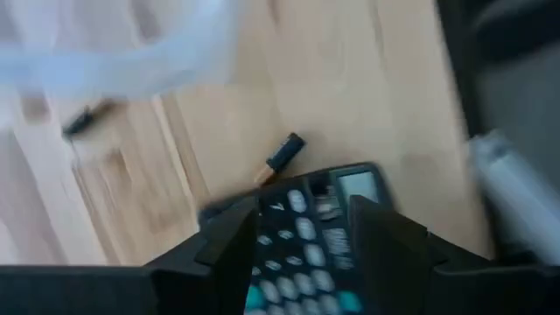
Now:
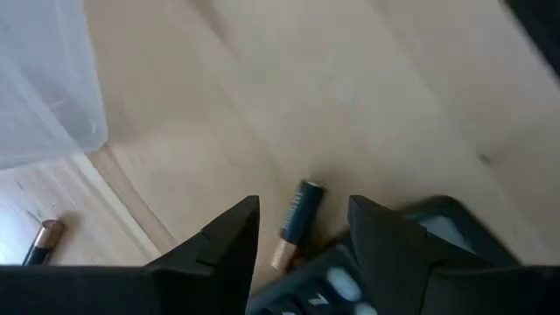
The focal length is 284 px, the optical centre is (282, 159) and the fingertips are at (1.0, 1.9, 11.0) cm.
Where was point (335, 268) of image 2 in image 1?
[295, 190]
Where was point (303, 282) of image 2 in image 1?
[271, 194]
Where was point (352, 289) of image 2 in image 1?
[301, 204]
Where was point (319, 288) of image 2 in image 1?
[280, 200]
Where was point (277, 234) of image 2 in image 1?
[264, 161]
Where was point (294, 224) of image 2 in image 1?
[278, 156]
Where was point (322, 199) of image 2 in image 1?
[302, 147]
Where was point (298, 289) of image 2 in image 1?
[267, 197]
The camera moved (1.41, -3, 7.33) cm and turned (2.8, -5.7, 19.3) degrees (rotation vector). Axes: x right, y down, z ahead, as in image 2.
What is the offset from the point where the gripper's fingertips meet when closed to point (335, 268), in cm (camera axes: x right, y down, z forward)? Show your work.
In image 1: (295, 190)
Lens distortion: small
With the camera's turn undone = (295, 190) rotated by (-2.8, 5.7, -19.3) degrees = (335, 193)
Parallax in y = 193 - 268 = -75 px
Pixels from centre = 193 - 159 = 34 px
Depth = (focal length · move down - pixels from centre · move ahead) / parallax = (284 · (-3) - 34 · 7.33) / (-75) = (-852 - 249.22) / (-75) = -1101.22 / (-75) = 14.7 cm
Right of the camera = (x - centre x) · depth / focal length = (335 - 282) · 14.7 / 284 = 2.7 cm
Down from the camera = (y - centre y) · depth / focal length = (268 - 159) · 14.7 / 284 = 5.6 cm
From the fingertips = (right, down, depth) - fingertips = (2.7, 5.6, 14.7) - (1.0, 1.9, 11.0) = (1.7, 3.7, 3.7) cm
Between the fingers? no
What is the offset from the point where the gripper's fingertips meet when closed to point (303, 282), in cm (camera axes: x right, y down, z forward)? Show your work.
In image 1: (271, 194)
Lens distortion: small
With the camera's turn undone = (271, 194) rotated by (-2.8, 5.7, -19.3) degrees = (313, 205)
Parallax in y = 205 - 282 = -77 px
Pixels from centre = 205 - 159 = 46 px
Depth = (focal length · move down - pixels from centre · move ahead) / parallax = (284 · (-3) - 46 · 7.33) / (-77) = (-852 - 337.18) / (-77) = -1189.18 / (-77) = 15.4 cm
Right of the camera = (x - centre x) · depth / focal length = (303 - 282) · 15.4 / 284 = 1.1 cm
Down from the camera = (y - centre y) · depth / focal length = (282 - 159) · 15.4 / 284 = 6.7 cm
From the fingertips = (right, down, depth) - fingertips = (1.1, 6.7, 15.4) - (1.0, 1.9, 11.0) = (0.1, 4.8, 4.4) cm
Between the fingers? no
